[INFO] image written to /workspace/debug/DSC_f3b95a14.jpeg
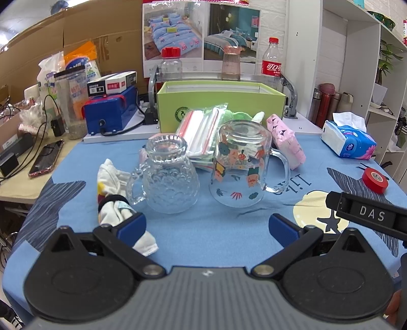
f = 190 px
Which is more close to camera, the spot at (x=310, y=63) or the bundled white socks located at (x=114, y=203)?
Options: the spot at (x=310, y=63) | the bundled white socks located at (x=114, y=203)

the bundled white socks located at (x=114, y=203)

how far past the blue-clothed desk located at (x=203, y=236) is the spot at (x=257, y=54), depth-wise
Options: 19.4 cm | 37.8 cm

37.8 cm

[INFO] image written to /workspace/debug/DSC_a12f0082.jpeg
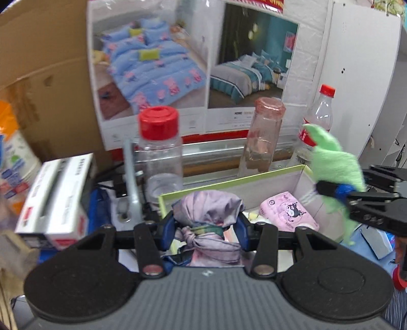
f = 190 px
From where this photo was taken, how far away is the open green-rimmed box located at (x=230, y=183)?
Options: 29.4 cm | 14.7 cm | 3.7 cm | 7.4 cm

29.4 cm

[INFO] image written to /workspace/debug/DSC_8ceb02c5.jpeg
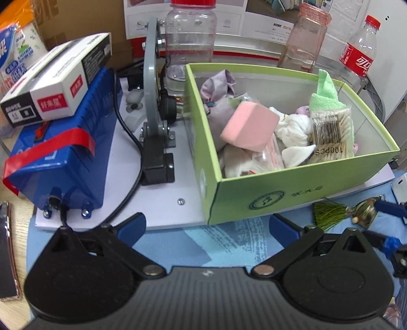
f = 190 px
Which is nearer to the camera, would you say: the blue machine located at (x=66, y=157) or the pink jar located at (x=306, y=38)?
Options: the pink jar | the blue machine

the blue machine

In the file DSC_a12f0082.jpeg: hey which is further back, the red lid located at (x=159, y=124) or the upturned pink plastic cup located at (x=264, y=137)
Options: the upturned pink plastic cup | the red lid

the upturned pink plastic cup

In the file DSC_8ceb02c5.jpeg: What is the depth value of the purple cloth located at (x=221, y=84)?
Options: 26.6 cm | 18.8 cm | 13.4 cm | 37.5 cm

18.8 cm

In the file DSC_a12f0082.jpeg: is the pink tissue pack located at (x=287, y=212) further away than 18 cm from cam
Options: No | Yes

Yes

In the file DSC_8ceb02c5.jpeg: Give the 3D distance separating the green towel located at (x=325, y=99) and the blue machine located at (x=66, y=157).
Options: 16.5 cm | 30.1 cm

30.1 cm

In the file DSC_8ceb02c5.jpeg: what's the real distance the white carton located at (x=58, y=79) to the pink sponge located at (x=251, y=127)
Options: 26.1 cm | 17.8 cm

17.8 cm

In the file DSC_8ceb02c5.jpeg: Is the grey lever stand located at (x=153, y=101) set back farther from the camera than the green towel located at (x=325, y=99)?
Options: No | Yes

No

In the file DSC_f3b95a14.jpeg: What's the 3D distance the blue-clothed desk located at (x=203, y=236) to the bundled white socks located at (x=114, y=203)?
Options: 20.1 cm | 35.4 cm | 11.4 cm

11.4 cm

